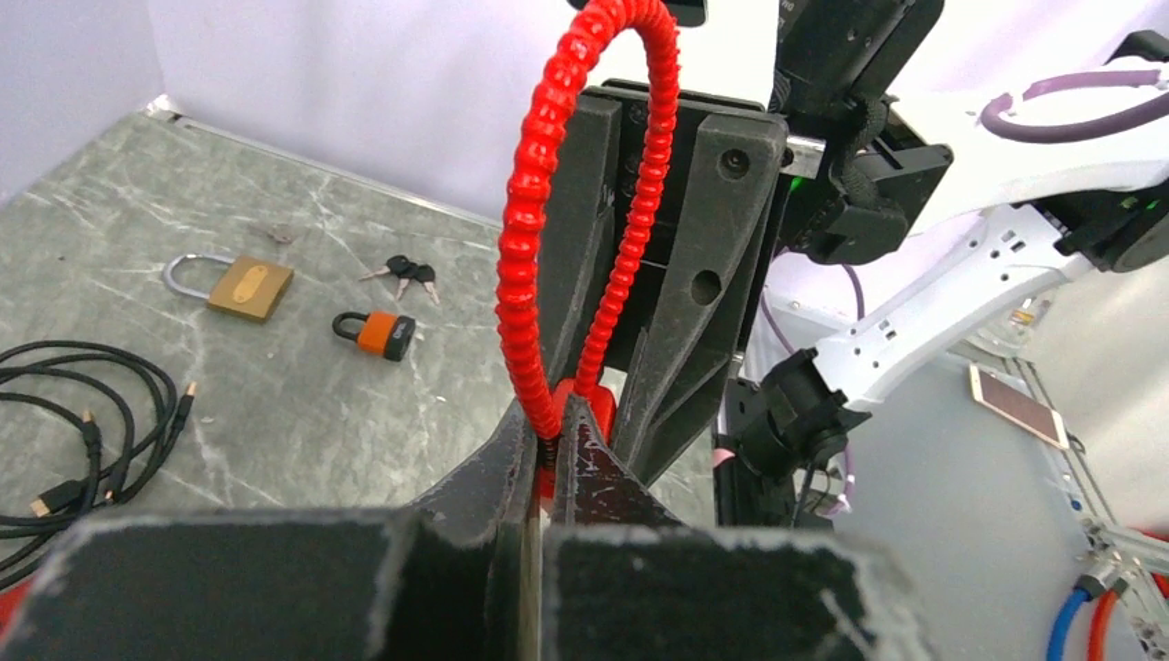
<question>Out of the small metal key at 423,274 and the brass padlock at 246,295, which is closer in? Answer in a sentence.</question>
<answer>The brass padlock is closer to the camera.</answer>
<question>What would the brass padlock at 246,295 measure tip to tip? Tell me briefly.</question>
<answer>Approximately 112 mm.</answer>
